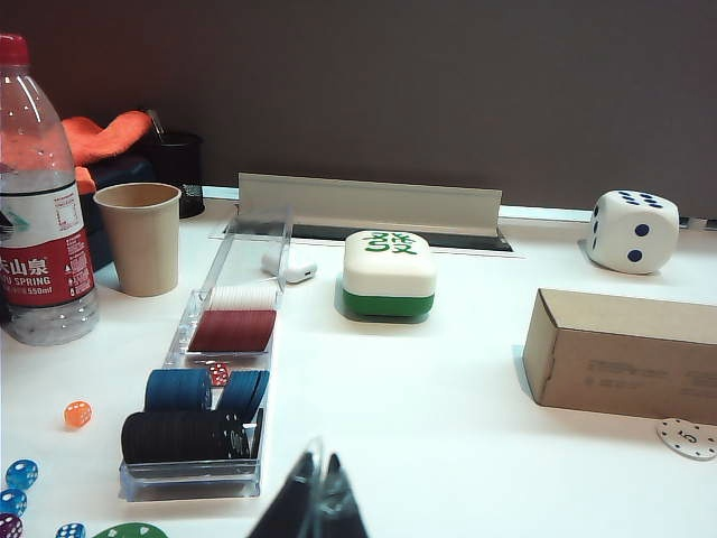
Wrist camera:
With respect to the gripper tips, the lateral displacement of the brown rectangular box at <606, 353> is 7 inches right.
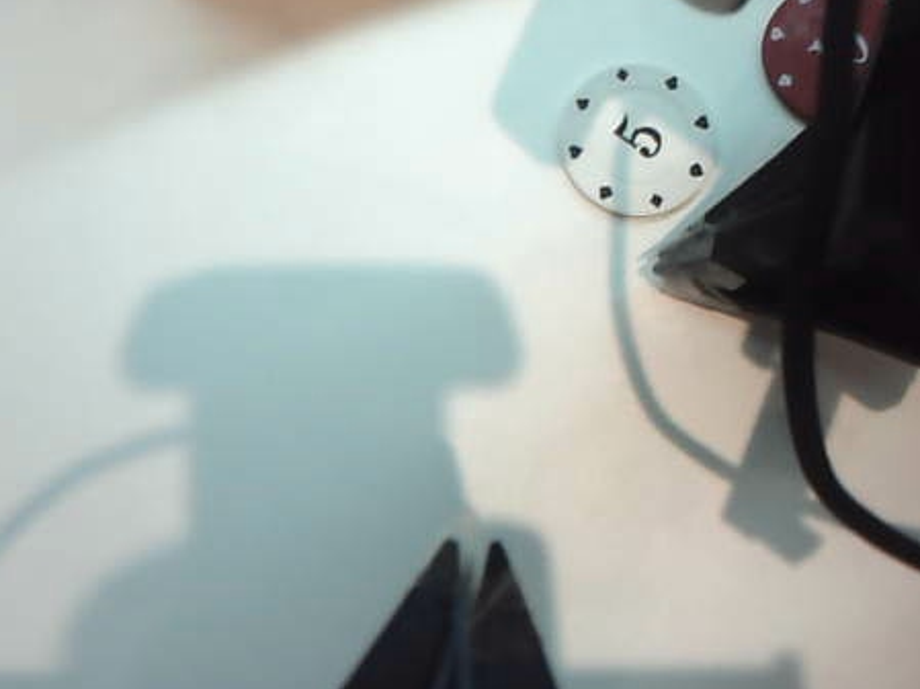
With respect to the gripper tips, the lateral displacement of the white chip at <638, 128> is 1 inch right.
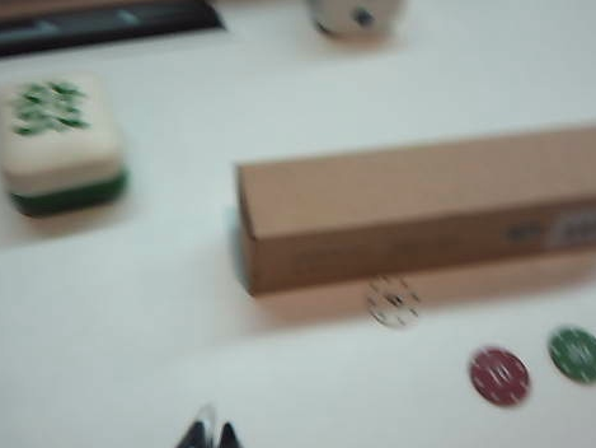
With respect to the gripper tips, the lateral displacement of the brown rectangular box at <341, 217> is 2 inches right.
